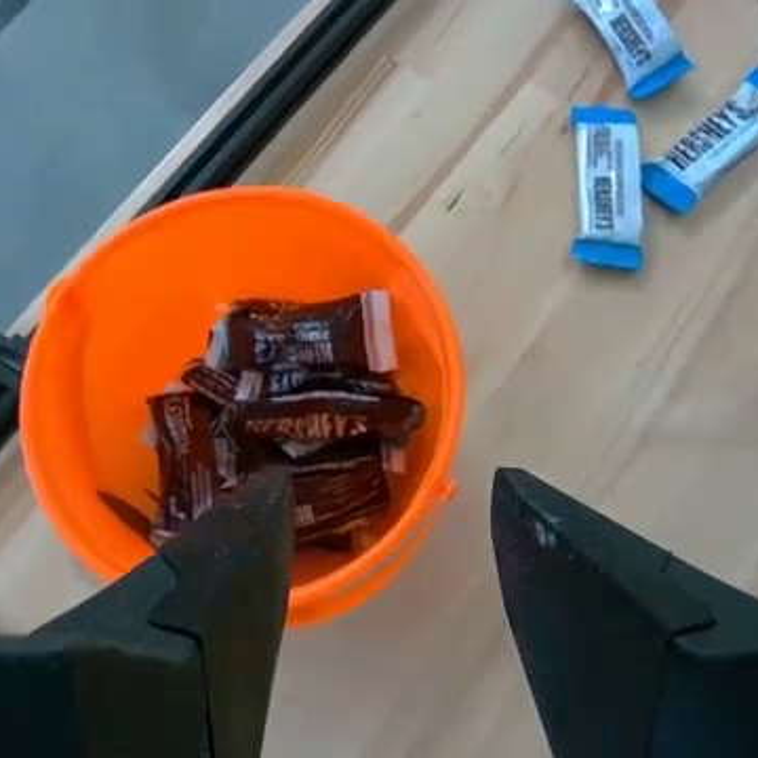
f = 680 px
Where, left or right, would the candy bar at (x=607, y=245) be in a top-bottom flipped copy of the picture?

Right

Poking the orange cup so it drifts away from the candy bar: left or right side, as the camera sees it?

Right

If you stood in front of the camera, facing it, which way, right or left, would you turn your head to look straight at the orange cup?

Right

